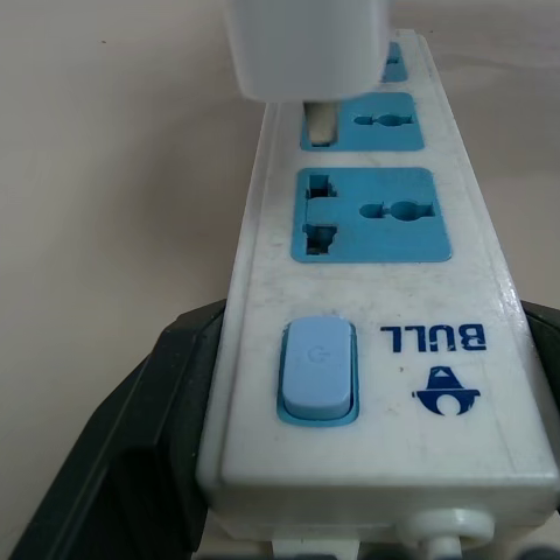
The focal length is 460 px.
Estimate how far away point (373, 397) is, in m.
0.072
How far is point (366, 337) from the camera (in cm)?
7.9
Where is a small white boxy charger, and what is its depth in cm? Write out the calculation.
Position in the image: (307, 44)
Edges: (236, 72), (382, 72)
Size in the image = 382 − 236 = 146 px
Real size ≈ 2.0 cm
Distance = focal length × real size ÷ size in the image = 460 × 2.0 ÷ 146 = 6.3 cm
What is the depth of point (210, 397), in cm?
7.3
